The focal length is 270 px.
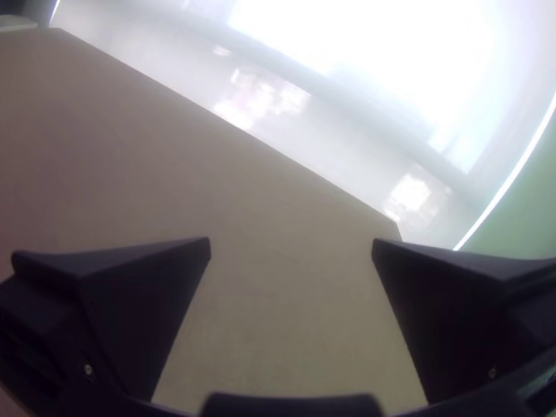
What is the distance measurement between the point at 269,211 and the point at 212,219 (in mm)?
93

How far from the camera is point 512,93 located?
17.97 inches

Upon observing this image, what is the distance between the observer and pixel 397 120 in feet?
1.91

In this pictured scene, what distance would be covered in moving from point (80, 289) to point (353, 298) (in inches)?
11.89

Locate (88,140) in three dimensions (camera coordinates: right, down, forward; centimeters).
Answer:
(-24.6, -7.8, 26.9)

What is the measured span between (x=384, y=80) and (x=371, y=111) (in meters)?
0.09

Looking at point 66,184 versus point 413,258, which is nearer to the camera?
point 413,258

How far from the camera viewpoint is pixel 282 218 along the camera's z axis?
36.4 cm

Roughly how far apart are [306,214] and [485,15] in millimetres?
696

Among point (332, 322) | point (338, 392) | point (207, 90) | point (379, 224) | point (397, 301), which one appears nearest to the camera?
point (397, 301)

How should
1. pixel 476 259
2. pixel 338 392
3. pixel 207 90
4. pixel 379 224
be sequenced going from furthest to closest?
pixel 207 90, pixel 379 224, pixel 338 392, pixel 476 259

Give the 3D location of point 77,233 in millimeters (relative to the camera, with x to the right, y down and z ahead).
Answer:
(-173, 27, 180)

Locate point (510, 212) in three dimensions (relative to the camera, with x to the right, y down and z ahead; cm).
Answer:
(71.7, 4.1, 59.2)

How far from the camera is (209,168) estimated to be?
369 mm

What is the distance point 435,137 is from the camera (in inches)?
22.69

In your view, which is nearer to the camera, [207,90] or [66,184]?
[66,184]

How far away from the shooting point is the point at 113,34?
0.62m

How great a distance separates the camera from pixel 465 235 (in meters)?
0.67

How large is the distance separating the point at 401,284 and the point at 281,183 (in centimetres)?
37.0

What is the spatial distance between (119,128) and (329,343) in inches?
14.96

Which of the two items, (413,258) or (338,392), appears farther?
(338,392)

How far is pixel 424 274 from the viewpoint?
6.9 cm

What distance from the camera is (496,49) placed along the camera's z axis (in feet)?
1.38
